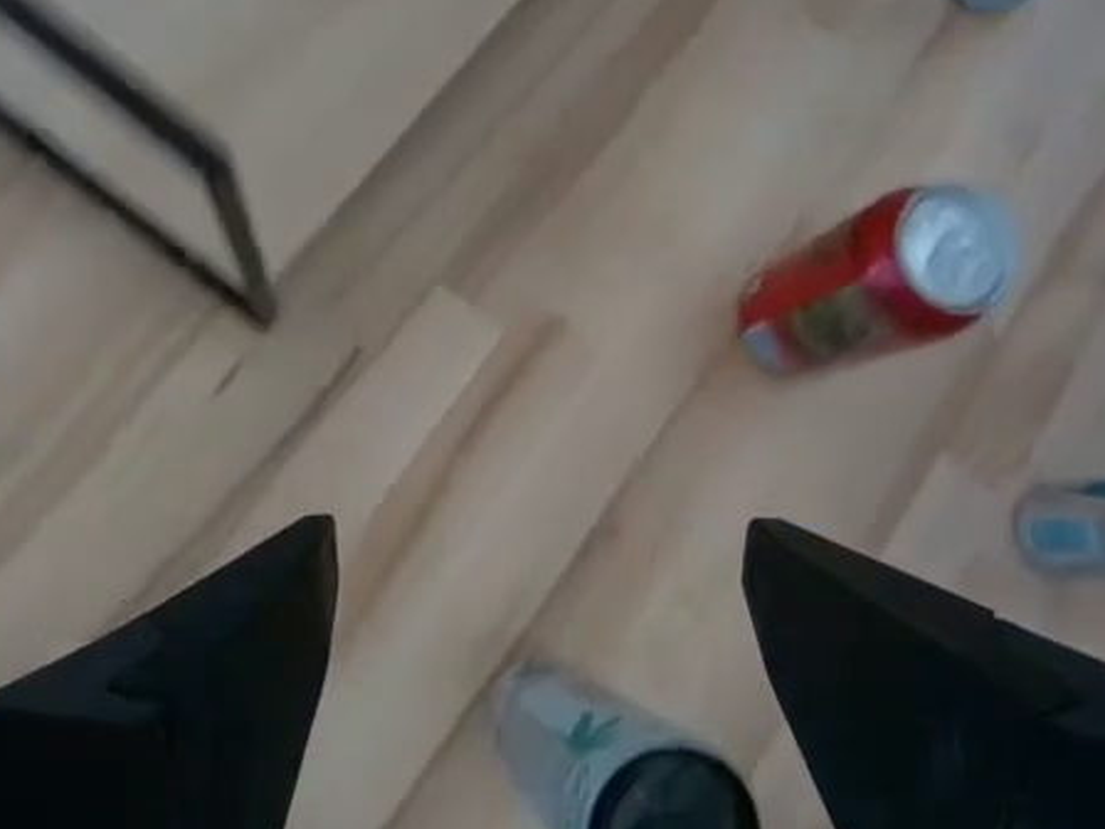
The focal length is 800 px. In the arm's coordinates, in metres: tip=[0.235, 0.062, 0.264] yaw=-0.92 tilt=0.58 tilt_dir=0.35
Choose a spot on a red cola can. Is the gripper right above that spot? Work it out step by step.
Red cola can: pixel (894, 280)
Going straight down, the gripper lands at: (397, 577)
Error right in the image ≈ 0.184 m
Error up in the image ≈ 0.114 m
Image right, in the arm's axes = (cos(yaw), sin(yaw)) = (cos(-0.92), sin(-0.92)) = (0.606, -0.796)
Image up, in the arm's axes = (-sin(yaw), cos(yaw)) = (0.796, 0.606)
Move = error right · image right + error up · image up = 0.184 · (0.606, -0.796) + 0.114 · (0.796, 0.606) = (0.202, -0.077) m
New position = tip + move = (0.235, 0.062) + (0.202, -0.077) = (0.437, -0.015) m
Distance to move = √(0.202² + (-0.077)²) = 0.216 m
Lined up (within 0.02 m)? 0.216 ≥ 0.02, so no
